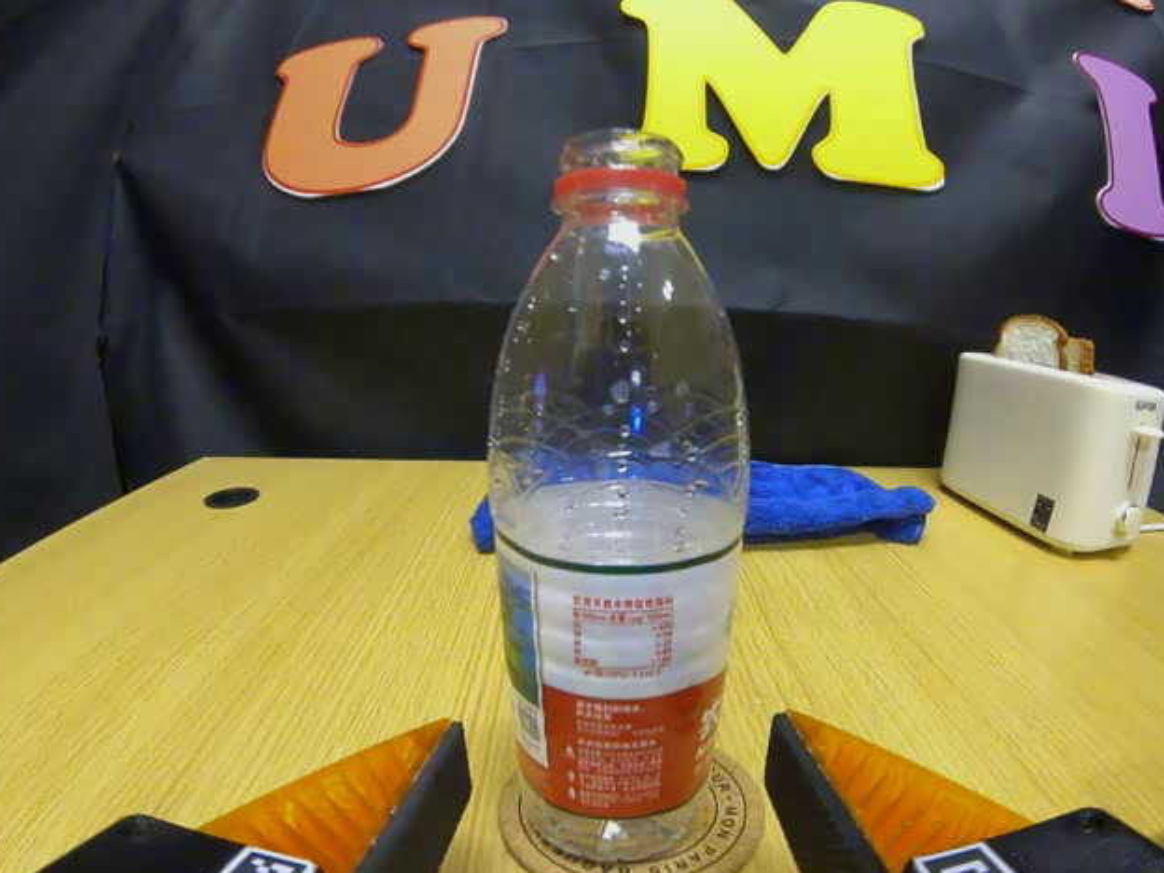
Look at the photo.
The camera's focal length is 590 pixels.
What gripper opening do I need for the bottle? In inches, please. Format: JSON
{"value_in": 2.0}
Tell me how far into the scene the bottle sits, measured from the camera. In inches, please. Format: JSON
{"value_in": 4.2}
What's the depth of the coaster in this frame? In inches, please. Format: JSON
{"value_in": 5.6}
